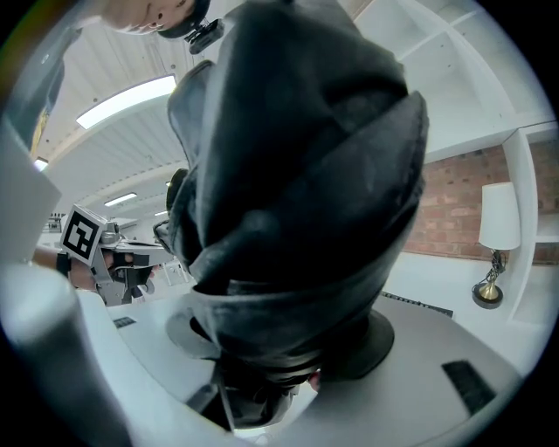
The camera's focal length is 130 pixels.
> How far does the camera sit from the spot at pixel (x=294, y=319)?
3.0 inches.
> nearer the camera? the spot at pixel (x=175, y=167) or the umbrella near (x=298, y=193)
Should be the umbrella near (x=298, y=193).
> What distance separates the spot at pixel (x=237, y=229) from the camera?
Approximately 3.4 inches.
